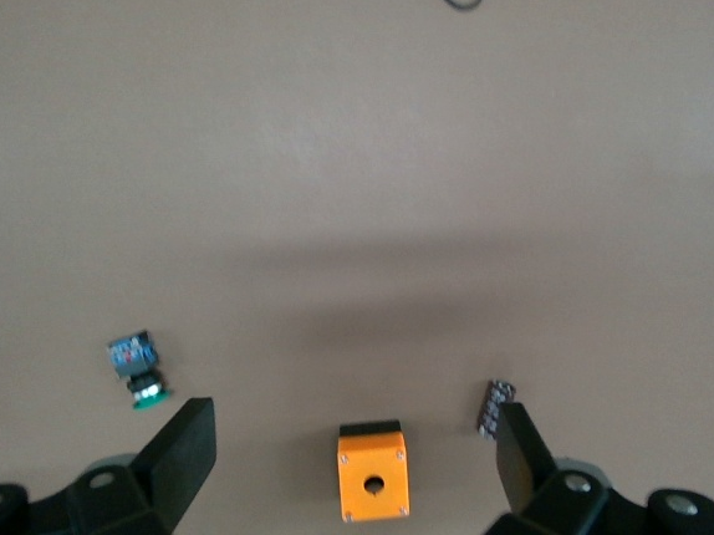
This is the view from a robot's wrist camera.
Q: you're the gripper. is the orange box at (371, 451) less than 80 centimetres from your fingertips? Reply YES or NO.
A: YES
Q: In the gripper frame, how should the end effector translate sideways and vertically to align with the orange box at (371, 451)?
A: 0.8 centimetres to the left, 20.1 centimetres down
